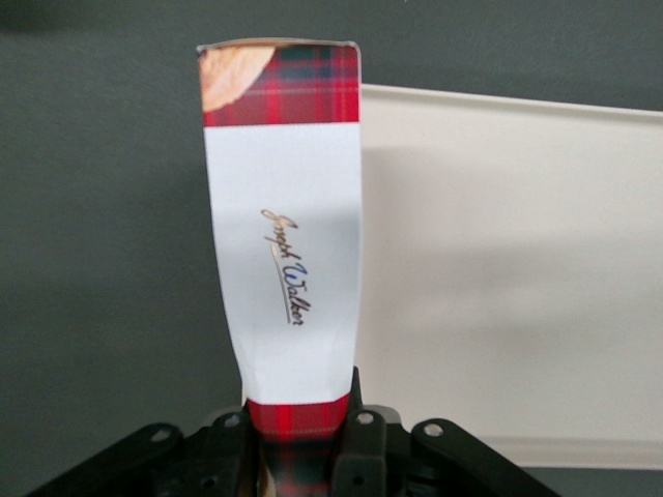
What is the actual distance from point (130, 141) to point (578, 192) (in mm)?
304

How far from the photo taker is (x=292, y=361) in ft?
0.373

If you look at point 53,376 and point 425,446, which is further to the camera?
point 53,376

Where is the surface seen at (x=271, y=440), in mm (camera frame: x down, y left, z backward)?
(54, 18, -115)

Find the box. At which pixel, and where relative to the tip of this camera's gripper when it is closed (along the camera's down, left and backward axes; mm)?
[286,250], offset (-53, 0, 59)

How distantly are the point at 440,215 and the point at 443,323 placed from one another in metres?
0.079

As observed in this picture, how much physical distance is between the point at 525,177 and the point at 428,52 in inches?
4.17

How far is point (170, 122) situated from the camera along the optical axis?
0.860 ft

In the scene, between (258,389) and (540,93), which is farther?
(540,93)

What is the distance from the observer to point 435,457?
0.100 metres

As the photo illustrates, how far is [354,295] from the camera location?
0.361ft

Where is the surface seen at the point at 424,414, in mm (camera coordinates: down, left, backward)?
(122, -68, -303)

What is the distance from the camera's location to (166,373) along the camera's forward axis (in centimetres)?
29.1

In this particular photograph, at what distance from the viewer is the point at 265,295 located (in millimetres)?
108

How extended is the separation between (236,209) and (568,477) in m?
0.355

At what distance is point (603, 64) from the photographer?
0.260 metres

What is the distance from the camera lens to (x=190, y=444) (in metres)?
0.113

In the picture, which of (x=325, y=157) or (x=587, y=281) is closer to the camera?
(x=325, y=157)

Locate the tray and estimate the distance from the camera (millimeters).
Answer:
[508, 280], 288 millimeters
